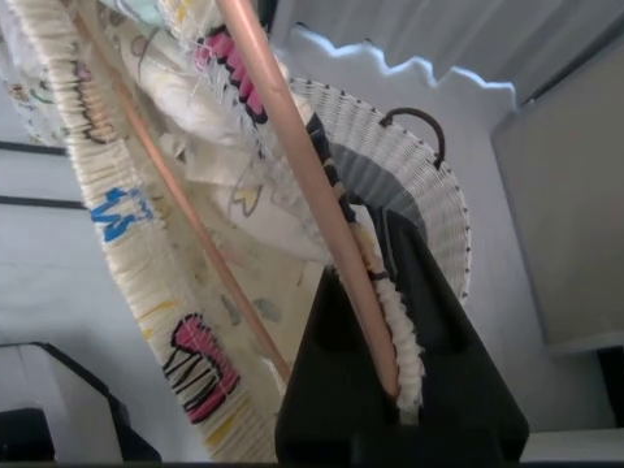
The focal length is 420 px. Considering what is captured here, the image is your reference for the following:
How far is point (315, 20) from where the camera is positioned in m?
1.323

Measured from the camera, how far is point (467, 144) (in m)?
1.458

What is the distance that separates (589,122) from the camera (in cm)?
115.3

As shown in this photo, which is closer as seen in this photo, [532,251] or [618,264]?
[618,264]

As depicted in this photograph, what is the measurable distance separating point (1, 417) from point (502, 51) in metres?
1.691

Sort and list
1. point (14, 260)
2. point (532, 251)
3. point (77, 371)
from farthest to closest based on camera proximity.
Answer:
point (532, 251) > point (14, 260) > point (77, 371)

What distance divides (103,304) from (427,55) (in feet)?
4.243

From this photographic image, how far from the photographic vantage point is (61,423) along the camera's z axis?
67.0 centimetres

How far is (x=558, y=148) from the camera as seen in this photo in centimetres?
124.1

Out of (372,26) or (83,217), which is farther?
(372,26)

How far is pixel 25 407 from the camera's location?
2.209ft

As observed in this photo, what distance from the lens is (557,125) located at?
49.23 inches

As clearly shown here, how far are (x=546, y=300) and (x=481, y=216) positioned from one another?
0.333 m

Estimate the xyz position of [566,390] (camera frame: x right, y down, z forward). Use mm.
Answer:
(767, 473, 1211)

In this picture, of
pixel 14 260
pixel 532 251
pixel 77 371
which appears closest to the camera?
pixel 77 371

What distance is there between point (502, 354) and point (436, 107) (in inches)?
33.86

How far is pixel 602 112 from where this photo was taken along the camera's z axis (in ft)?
3.673

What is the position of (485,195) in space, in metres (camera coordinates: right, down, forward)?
(0.598, -0.132, 1.409)

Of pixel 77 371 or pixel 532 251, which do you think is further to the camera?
pixel 532 251

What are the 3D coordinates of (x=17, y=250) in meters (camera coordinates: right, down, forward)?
(-0.658, 0.036, 0.970)

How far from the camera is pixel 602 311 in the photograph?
3.597 feet

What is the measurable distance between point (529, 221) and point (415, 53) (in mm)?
706

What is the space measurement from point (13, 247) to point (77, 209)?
0.152 meters
